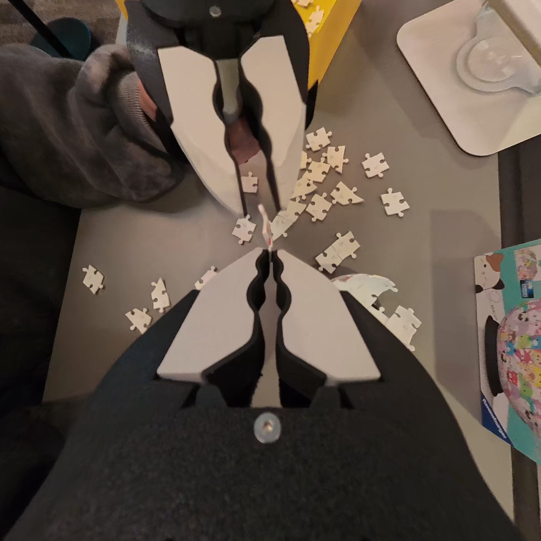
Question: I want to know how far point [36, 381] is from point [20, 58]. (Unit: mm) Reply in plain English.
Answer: The real-world distance between point [36, 381] and point [20, 58] is approximately 390 mm.

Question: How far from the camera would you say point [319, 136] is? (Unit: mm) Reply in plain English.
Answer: Point [319, 136] is at a depth of 318 mm.

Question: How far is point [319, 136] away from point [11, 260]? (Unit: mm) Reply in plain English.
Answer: In the real scene, point [319, 136] and point [11, 260] are separated by 426 mm, point to point.

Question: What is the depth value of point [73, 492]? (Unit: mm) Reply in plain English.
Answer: Point [73, 492] has a depth from the camera of 41 mm.

